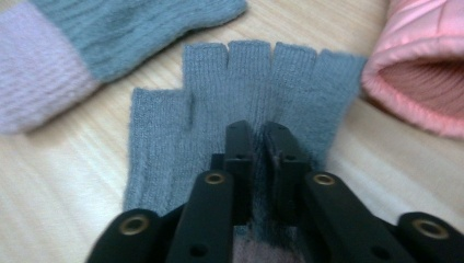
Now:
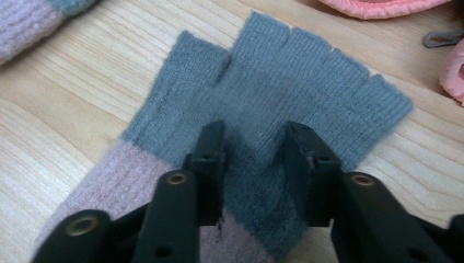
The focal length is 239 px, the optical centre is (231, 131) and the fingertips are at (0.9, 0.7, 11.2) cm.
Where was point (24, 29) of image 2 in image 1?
[59, 97]
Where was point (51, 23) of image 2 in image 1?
[87, 91]
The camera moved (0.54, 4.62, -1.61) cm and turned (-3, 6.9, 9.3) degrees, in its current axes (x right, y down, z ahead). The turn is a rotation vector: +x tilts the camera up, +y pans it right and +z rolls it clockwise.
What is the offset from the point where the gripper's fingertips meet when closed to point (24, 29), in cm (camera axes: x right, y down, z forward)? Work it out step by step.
Match in image 1: (59, 97)
Lens distortion: small
Corrected for the turn = (59, 97) rotated by (3, -6.9, -9.3) degrees = (5, 114)
Shift in y = 114 - 29 = 85 px
Pixels from centre = 114 - 131 = -17 px
Depth = (focal length * move down - pixels from centre * move ahead) / shift = (239 * 4.62 - (-17) * (-1.61)) / 85 = (1104.18 - 27.37) / 85 = 1076.81 / 85 = 12.7 cm
Right of the camera = (x - centre x) * depth / focal length = (24 - 231) * 12.7 / 239 = -11.0 cm
Down from the camera = (y - centre y) * depth / focal length = (29 - 131) * 12.7 / 239 = -5.4 cm
Offset = (right, down, depth) - fingertips = (-11.0, -5.4, 12.7) - (0.9, 0.7, 11.2) = (-11.9, -6.1, 1.5) cm
If I closed now, would that point be between the fingertips? no
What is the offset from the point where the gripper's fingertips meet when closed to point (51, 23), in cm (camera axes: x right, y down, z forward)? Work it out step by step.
Match in image 1: (87, 91)
Lens distortion: small
Corrected for the turn = (87, 91) rotated by (3, -6.9, -9.3) degrees = (37, 103)
Shift in y = 103 - 23 = 80 px
Pixels from centre = 103 - 131 = -28 px
Depth = (focal length * move down - pixels from centre * move ahead) / shift = (239 * 4.62 - (-28) * (-1.61)) / 80 = (1104.18 - 45.08) / 80 = 1059.1 / 80 = 13.2 cm
Right of the camera ~ -10.1 cm
Down from the camera ~ -6.0 cm
Offset = (right, down, depth) - fingertips = (-10.1, -6.0, 13.2) - (0.9, 0.7, 11.2) = (-11.0, -6.7, 2.0) cm
If I closed now, would that point be between the fingertips? no
